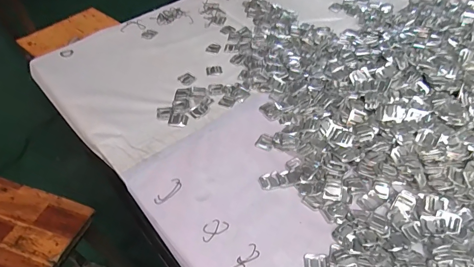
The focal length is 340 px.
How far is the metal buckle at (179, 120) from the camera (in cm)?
66.5
